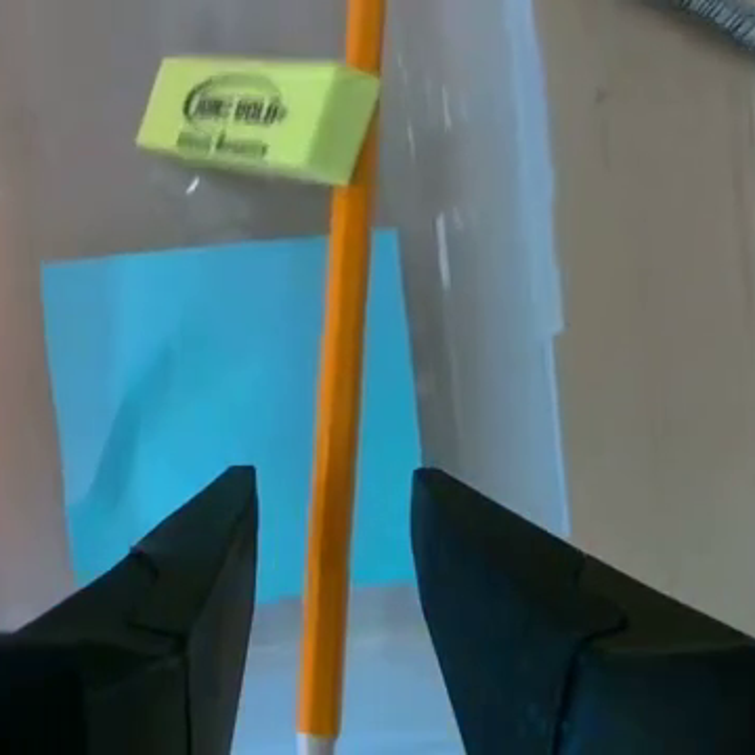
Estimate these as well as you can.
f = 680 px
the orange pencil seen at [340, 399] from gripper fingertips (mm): 17
